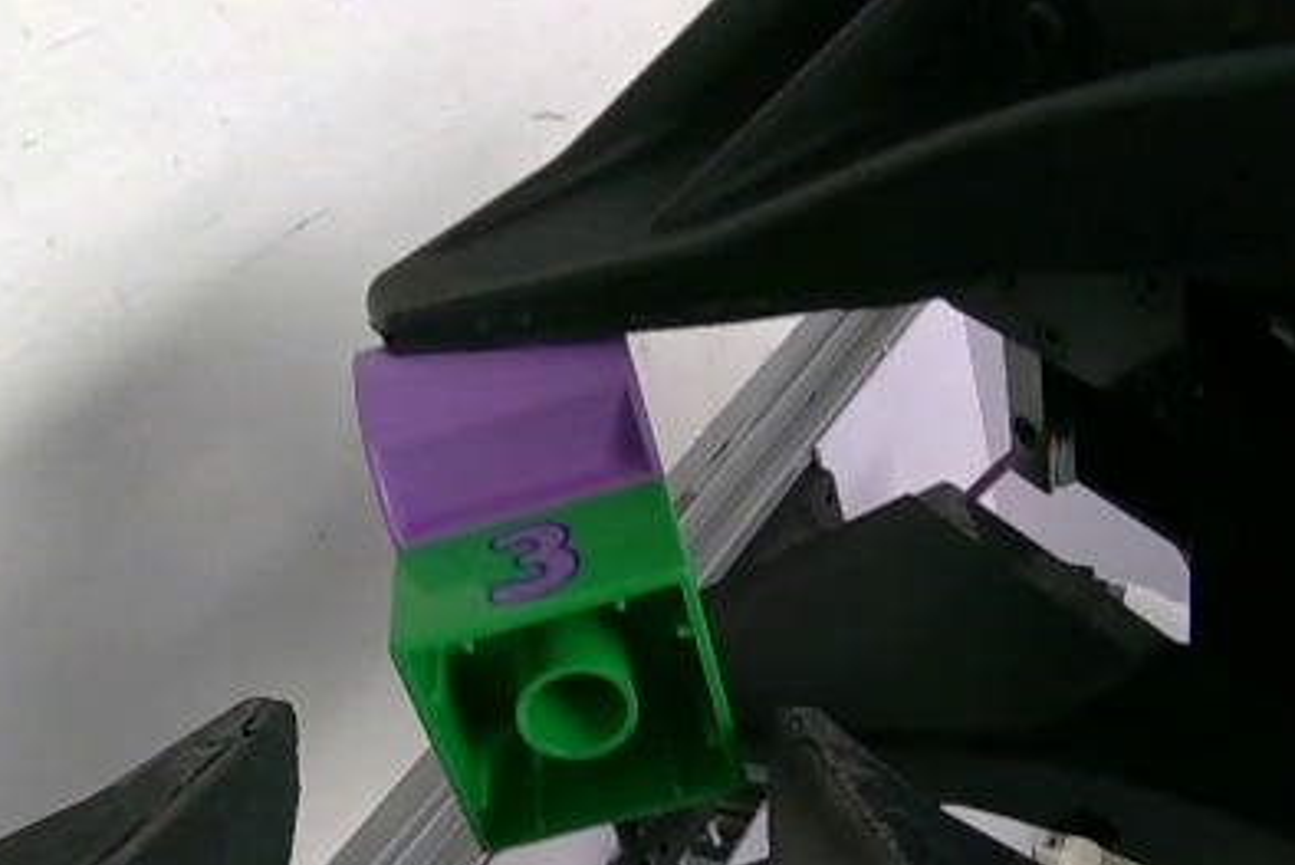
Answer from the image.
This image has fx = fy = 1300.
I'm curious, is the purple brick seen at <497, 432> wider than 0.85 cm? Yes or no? yes
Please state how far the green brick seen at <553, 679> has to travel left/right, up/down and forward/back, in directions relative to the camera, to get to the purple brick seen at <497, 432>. left: 0.6 cm, up: 2.7 cm, forward: 0.7 cm
